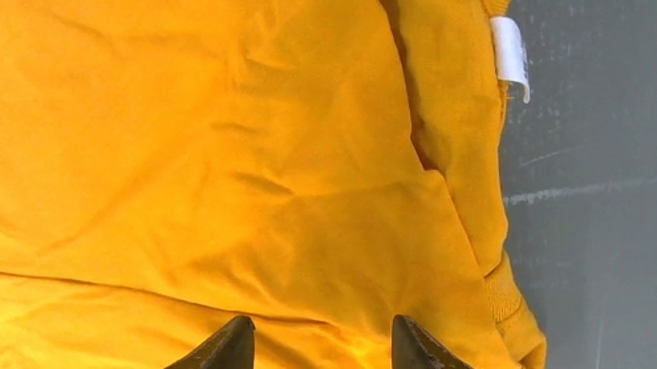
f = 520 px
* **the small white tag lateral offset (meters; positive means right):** +0.044
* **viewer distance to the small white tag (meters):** 0.119
